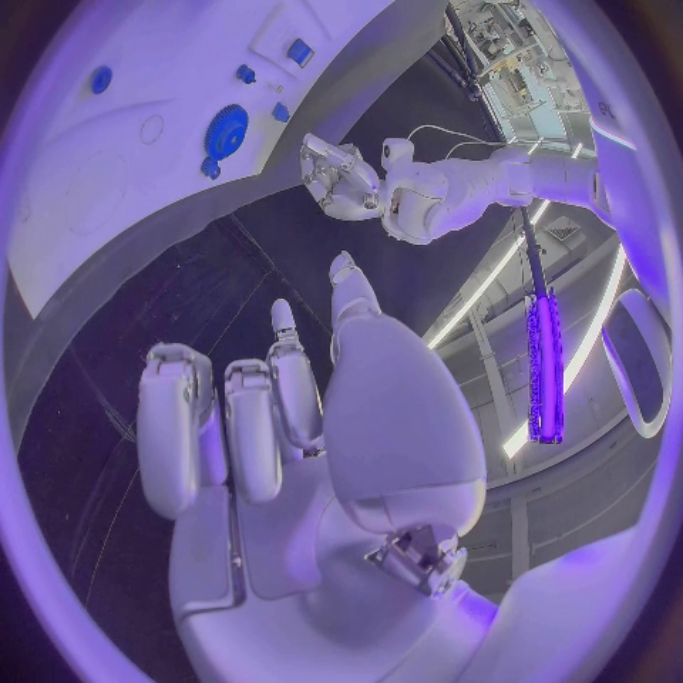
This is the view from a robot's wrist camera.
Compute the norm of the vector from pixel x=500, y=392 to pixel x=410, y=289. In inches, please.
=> 67.2 in.
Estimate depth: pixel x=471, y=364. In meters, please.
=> 2.427 m.
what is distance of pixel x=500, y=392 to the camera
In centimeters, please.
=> 174.3 cm.
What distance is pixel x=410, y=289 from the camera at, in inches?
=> 47.8 in.
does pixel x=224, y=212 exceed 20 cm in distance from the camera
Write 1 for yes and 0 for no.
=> 1
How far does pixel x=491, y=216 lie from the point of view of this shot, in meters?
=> 1.053 m.
